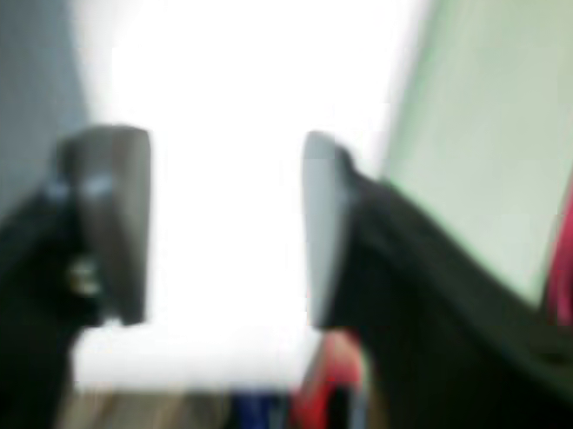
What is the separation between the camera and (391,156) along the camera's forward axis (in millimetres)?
282

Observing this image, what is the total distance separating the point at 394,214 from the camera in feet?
0.281

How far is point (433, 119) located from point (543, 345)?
24.1 centimetres

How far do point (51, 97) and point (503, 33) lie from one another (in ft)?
0.823

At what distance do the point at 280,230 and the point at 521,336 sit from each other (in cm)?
20.1

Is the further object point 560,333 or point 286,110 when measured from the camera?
point 286,110

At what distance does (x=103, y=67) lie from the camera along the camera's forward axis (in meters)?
0.183

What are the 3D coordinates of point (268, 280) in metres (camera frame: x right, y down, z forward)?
(-0.011, 0.037, 0.269)

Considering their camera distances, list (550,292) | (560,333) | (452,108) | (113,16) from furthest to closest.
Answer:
1. (550,292)
2. (452,108)
3. (113,16)
4. (560,333)

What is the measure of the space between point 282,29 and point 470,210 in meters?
0.187

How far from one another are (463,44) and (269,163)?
0.131 meters

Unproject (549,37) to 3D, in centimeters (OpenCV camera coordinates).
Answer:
(16.1, -11.0, 31.3)

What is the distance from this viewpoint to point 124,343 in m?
0.236

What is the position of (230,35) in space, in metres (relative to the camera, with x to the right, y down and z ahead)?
(-0.025, -0.079, 0.206)

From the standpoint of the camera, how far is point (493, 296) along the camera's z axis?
0.228ft

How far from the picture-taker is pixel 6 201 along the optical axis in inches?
7.12

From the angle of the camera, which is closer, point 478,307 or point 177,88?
point 478,307

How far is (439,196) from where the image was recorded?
31.2 cm

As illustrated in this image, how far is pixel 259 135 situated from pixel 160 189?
0.055 meters

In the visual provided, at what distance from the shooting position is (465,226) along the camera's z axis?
0.336 metres

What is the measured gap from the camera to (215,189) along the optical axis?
0.757 ft

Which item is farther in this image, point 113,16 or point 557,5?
point 557,5

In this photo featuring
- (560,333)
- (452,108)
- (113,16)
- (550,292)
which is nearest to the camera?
(560,333)
